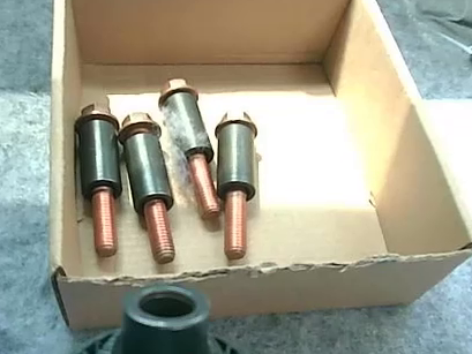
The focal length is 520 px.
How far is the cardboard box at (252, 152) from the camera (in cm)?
20.3
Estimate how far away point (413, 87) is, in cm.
22.7
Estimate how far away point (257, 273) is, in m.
0.177
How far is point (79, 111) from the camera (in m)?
0.255
